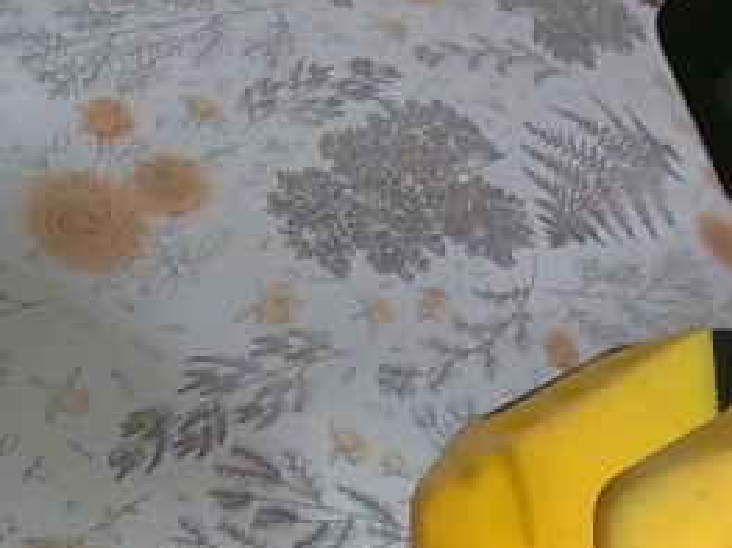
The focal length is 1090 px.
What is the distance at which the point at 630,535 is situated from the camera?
102 mm

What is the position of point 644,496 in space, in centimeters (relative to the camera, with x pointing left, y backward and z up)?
(-2.7, -10.2, -2.1)

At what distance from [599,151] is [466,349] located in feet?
0.64

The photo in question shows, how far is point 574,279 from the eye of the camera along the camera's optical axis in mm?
535

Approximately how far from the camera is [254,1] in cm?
55.3

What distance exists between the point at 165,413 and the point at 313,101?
192 millimetres

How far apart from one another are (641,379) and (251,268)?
30.7cm

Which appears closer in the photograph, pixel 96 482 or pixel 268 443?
pixel 96 482

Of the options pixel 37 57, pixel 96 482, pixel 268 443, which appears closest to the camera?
pixel 96 482

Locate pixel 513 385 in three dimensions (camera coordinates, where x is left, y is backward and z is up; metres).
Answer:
(-0.065, -0.472, -0.049)

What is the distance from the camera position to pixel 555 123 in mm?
610

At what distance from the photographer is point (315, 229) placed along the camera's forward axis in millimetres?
477

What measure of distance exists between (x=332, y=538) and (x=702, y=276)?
0.29 meters

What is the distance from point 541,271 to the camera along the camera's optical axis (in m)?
0.53

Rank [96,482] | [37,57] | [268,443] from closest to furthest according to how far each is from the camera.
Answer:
1. [96,482]
2. [268,443]
3. [37,57]

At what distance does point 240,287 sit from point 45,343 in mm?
80

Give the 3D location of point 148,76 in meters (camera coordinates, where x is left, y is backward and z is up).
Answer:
(0.092, -0.488, 0.086)

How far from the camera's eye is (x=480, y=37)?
62.7 centimetres

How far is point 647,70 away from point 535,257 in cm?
23.0

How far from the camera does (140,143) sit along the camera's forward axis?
0.46 meters

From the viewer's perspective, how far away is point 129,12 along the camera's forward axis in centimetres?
50.6
